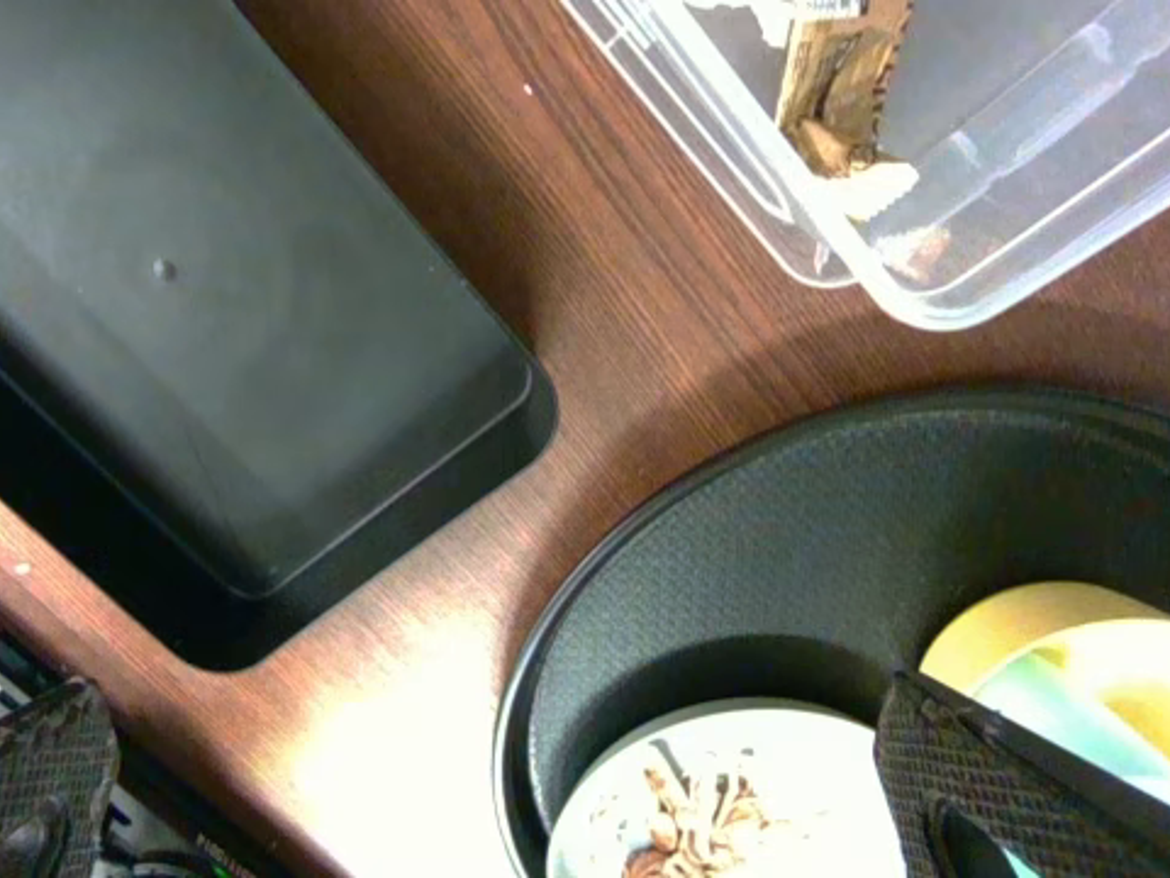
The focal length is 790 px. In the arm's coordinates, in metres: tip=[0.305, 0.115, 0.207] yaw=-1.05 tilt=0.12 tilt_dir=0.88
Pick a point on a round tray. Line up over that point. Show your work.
Round tray: pixel (778, 584)
Going straight down, the gripper lands at: (524, 343)
Error right in the image ≈ 0.109 m
Error up in the image ≈ -0.104 m
Image right, in the arm's axes = (cos(yaw), sin(yaw)) = (cos(-1.05), sin(-1.05)) = (0.498, -0.867)
Image up, in the arm's axes = (-sin(yaw), cos(yaw)) = (0.867, 0.498)
Move = error right × image right + error up × image up = 0.109 × (0.498, -0.867) + (-0.104) × (0.867, 0.498) = (-0.036, -0.146) m
Target = tip + move = (0.305, 0.115) + (-0.036, -0.146) = (0.269, -0.031) m
Length of the move = √((-0.036)² + (-0.146)²) = 0.150 m
Lined up before the move (within 0.02 m)? 0.150 ≥ 0.02, so no
